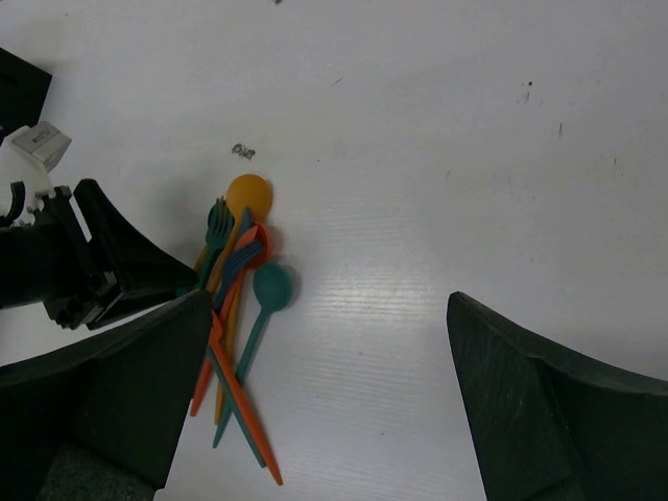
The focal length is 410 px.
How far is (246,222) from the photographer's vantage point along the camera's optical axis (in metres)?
0.37

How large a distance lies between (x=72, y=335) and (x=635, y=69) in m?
0.59

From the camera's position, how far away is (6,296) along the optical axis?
0.867 ft

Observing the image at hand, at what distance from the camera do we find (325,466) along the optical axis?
326 mm

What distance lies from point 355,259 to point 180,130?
257 millimetres

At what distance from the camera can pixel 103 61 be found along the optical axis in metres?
0.52

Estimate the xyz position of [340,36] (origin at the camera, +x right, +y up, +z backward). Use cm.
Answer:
(-0.2, 20.3, -39.1)

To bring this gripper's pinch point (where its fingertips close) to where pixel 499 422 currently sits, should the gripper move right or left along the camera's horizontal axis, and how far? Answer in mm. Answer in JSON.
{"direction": "right", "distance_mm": 43}

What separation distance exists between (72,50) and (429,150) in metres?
0.53

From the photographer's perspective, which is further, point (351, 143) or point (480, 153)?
point (351, 143)

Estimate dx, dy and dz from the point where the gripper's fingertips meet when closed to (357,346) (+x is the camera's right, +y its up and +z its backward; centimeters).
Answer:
(1.7, -6.1, -18.4)

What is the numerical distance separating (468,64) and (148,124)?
35.4 cm

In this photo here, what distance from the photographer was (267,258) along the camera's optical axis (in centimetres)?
37.2

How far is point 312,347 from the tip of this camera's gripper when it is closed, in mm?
210

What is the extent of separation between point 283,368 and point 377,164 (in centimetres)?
19.5

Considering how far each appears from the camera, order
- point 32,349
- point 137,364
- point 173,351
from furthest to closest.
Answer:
1. point 32,349
2. point 173,351
3. point 137,364

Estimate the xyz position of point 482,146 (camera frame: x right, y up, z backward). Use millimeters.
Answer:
(110, 80, -322)

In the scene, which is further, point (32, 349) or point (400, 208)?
point (32, 349)

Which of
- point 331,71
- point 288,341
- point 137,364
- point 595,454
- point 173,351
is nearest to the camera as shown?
point 595,454

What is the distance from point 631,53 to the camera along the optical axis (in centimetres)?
29.4

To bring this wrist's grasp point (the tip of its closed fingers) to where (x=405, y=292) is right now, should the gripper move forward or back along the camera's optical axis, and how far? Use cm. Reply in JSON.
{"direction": "forward", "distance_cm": 17.6}

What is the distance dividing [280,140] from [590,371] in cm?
36.0

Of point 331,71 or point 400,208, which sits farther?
point 331,71

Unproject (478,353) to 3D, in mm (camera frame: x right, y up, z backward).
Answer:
(37, -29, -113)

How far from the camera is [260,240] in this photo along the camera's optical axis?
365mm

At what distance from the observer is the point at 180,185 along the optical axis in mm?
435

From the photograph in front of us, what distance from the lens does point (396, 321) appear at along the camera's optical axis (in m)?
0.32
